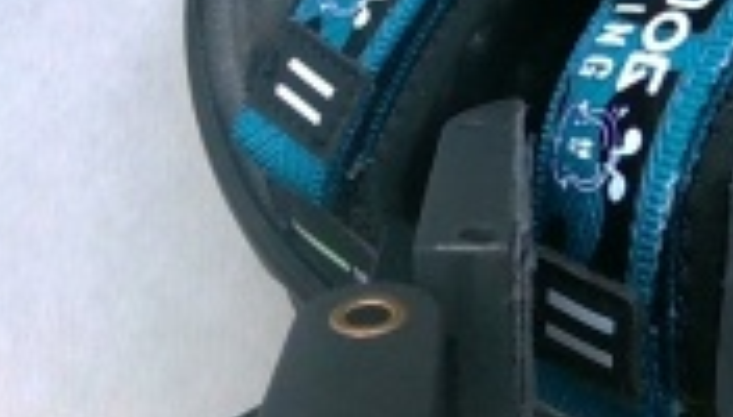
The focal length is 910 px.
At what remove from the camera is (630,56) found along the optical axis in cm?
9.5

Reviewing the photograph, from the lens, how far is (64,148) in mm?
228

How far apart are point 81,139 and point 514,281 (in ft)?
0.542

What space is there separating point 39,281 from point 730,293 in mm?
173

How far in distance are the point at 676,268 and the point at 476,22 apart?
0.176 ft

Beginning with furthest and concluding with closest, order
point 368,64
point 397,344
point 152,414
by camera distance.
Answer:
point 152,414, point 368,64, point 397,344

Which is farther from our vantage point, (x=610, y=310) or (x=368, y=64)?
(x=368, y=64)

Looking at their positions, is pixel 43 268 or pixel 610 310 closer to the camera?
pixel 610 310

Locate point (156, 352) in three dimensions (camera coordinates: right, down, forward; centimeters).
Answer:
(-4.5, 3.2, 21.4)

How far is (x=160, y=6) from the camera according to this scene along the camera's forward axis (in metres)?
0.230

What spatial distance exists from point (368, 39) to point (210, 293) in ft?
0.346

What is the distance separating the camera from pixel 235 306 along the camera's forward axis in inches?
8.37

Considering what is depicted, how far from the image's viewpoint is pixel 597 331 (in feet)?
0.317

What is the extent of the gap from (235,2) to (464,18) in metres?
0.064

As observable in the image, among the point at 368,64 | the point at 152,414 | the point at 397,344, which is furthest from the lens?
the point at 152,414

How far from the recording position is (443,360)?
7.4 cm

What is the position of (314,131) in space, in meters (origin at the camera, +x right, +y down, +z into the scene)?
(-0.007, -0.011, 0.130)

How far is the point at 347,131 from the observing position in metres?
0.125

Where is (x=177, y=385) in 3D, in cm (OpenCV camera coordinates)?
(-4.0, 3.9, 21.1)

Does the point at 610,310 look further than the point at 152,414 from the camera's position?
No

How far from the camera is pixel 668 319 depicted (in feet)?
0.307

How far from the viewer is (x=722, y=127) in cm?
9.1

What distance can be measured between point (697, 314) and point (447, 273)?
0.101ft
